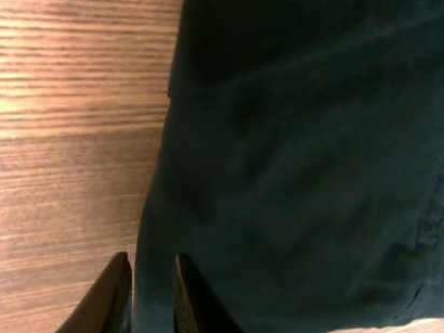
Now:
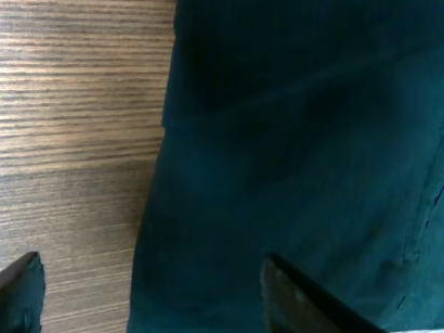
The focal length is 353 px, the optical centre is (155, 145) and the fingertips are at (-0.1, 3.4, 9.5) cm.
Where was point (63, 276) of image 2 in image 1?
[73, 245]
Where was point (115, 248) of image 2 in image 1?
[127, 219]
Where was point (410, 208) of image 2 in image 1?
[427, 189]
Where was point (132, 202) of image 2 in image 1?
[147, 171]
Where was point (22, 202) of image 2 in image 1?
[33, 167]
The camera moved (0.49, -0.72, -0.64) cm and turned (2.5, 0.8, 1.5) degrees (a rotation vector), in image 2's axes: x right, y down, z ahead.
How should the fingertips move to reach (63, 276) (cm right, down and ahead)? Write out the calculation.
In image 1: (73, 245)
Lens distortion: small, but the parallax is too slight for a reliable depth
Depth by eye ≈ 16.1 cm
Right of the camera = (x − centre x) × depth ÷ focal length = (63 − 155) × 16.1 ÷ 353 = -4.2 cm
Down from the camera = (y − centre y) × depth ÷ focal length = (276 − 145) × 16.1 ÷ 353 = 6.0 cm
From the fingertips = (right, down, depth) − fingertips = (-4.2, 6.0, 16.1) − (-0.1, 3.4, 9.5) = (-4.1, 2.6, 6.6) cm
Between the fingers? no
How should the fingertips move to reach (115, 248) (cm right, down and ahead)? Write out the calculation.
In image 1: (127, 219)
Lens distortion: small, but the parallax is too slight for a reliable depth
Depth by eye ≈ 16.4 cm
Right of the camera = (x − centre x) × depth ÷ focal length = (115 − 155) × 16.4 ÷ 353 = -1.9 cm
Down from the camera = (y − centre y) × depth ÷ focal length = (248 − 145) × 16.4 ÷ 353 = 4.8 cm
From the fingertips = (right, down, depth) − fingertips = (-1.9, 4.8, 16.4) − (-0.1, 3.4, 9.5) = (-1.8, 1.4, 6.9) cm
Between the fingers? no
